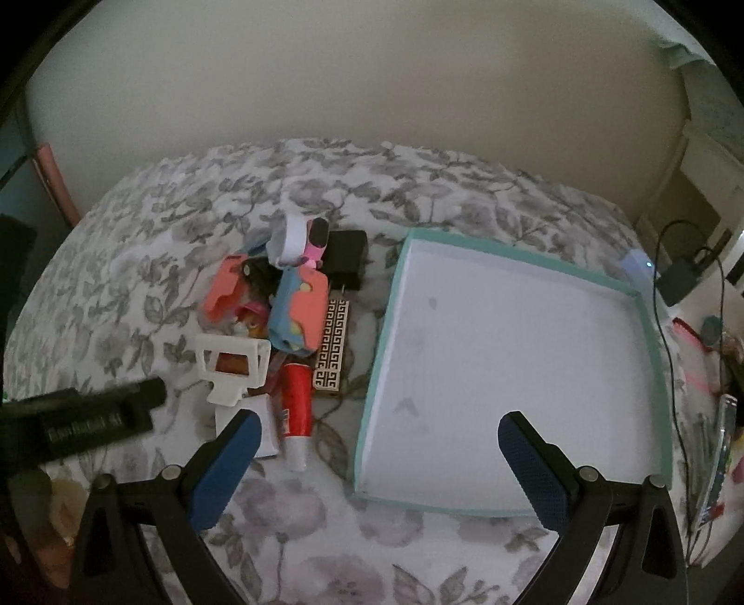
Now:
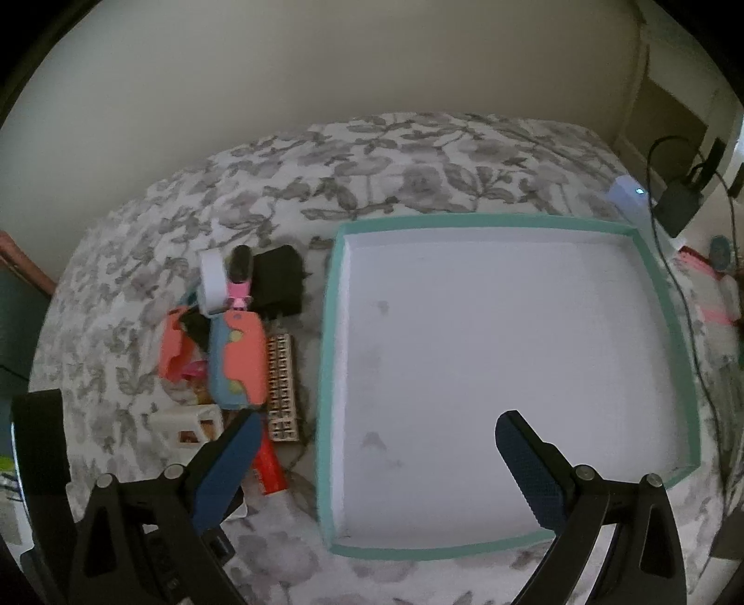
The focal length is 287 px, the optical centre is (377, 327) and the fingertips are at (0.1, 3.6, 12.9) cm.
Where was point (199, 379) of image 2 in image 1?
[256, 316]
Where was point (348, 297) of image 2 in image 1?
[404, 288]
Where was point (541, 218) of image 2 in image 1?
[565, 265]
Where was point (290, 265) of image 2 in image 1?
[360, 248]
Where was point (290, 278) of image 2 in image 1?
[357, 258]
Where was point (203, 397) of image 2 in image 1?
[256, 332]
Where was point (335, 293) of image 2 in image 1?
[398, 280]
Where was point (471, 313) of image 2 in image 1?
[500, 325]
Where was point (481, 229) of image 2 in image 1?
[519, 263]
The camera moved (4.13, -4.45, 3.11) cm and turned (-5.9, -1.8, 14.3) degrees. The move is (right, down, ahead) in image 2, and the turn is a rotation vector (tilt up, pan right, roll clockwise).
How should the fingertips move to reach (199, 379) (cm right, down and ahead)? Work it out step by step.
In image 1: (256, 316)
Lens distortion: too large to triangulate
Depth by eye ≈ 17.6 cm
Right of the camera ≈ -12.9 cm
Down from the camera ≈ 3.7 cm
From the fingertips = (right, down, depth) - fingertips = (-12.9, 3.7, 17.6) - (0.1, 3.6, 12.9) = (-13.0, 0.1, 4.7) cm
If I closed now, would that point be between the fingertips? no
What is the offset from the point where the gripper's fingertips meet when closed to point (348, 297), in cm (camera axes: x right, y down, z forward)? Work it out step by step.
In image 1: (404, 288)
Lens distortion: small
With the camera's turn undone = (404, 288) rotated by (5.9, 1.8, -14.3) degrees = (399, 251)
Parallax in x = 399 - 348 = 51 px
Pixels from centre = 399 - 377 = 22 px
Depth = (focal length × move right - pixels from centre × move ahead) / parallax = (287 × 4.13 - 22 × 3.11) / 51 = (1185.31 - 68.42) / 51 = 1116.89 / 51 = 21.9 cm
Right of the camera = (x - centre x) × depth / focal length = (348 - 377) × 21.9 / 287 = -2.2 cm
Down from the camera = (y - centre y) × depth / focal length = (297 - 327) × 21.9 / 287 = -2.3 cm
From the fingertips = (right, down, depth) - fingertips = (-2.2, -2.3, 21.9) - (0.1, 3.6, 12.9) = (-2.3, -5.9, 9.0) cm
If I closed now, would that point be between the fingertips? no
